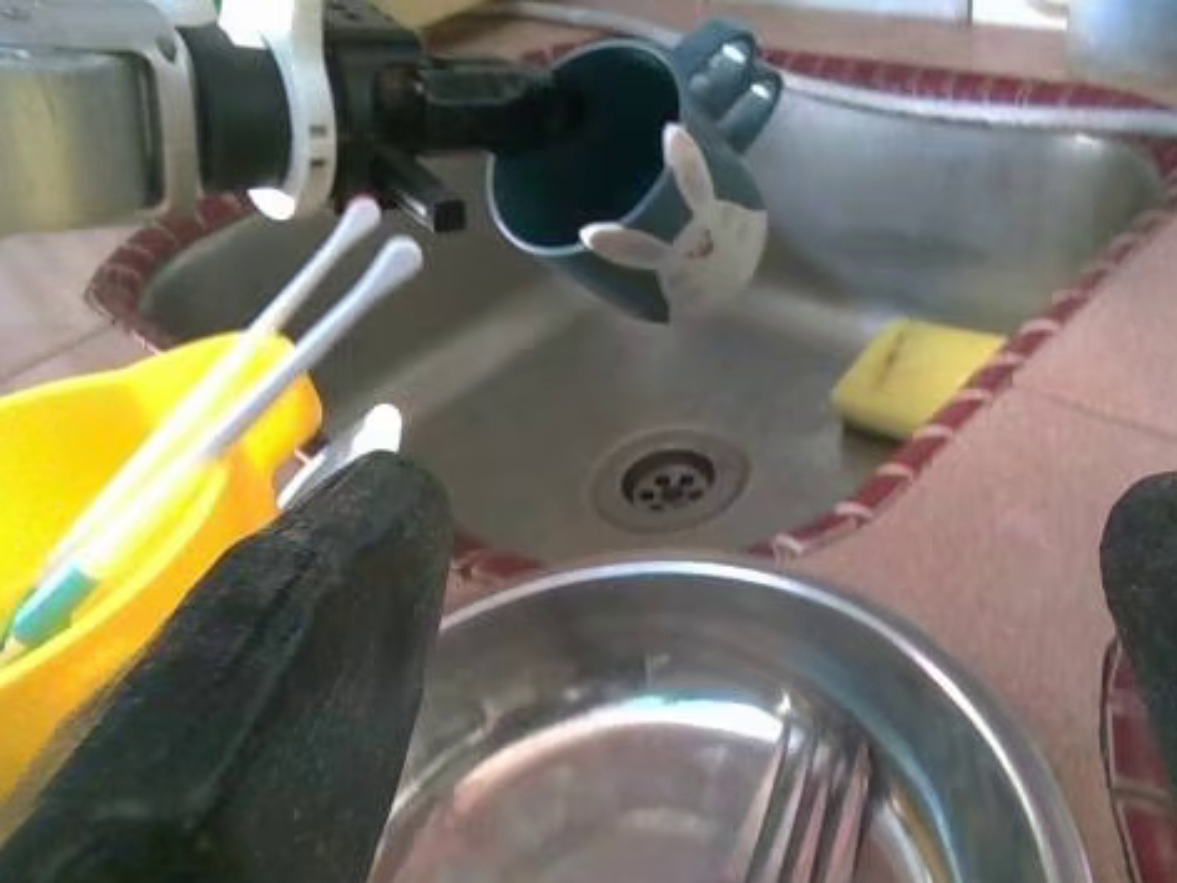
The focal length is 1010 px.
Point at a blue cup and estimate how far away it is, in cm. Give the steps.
Position in the image: (647, 205)
Edge pixels: (583, 283), (736, 28)
Apparent size = √((736 − 583)² + (283 − 28)²) = 297 px
Real size ≈ 10.4 cm
Distance from the camera = focal length × real size / apparent size = 1010 × 10.4 / 297 = 35.4 cm
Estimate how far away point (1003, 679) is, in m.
0.206
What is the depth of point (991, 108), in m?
0.435
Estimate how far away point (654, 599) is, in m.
0.205
